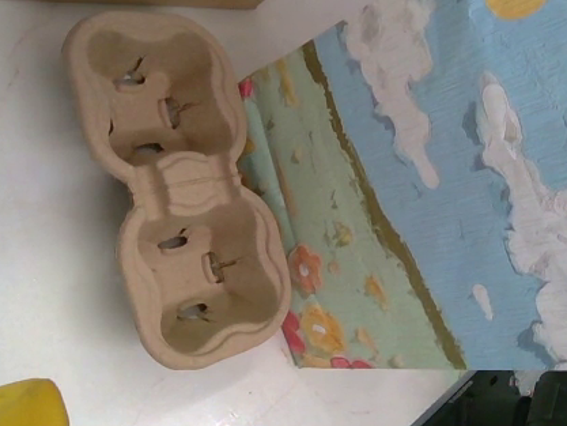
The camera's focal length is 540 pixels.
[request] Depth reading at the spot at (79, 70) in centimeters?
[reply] Around 29.3 cm.
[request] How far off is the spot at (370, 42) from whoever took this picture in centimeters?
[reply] Around 27.3 cm.
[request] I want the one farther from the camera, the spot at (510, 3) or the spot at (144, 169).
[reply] The spot at (144, 169).
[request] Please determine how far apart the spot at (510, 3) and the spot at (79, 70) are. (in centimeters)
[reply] Around 21.9 cm.
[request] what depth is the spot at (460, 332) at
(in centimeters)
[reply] Around 28.2 cm.
